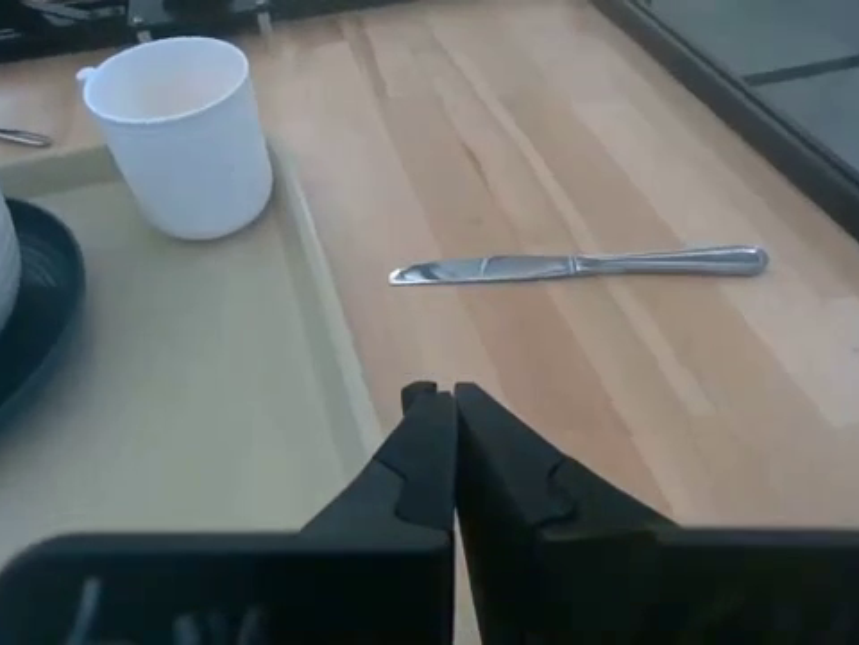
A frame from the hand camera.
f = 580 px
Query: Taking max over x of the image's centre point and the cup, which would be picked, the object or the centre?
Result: The centre
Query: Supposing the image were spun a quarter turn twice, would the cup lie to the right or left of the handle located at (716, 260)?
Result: Right
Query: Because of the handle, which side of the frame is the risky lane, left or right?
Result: Right
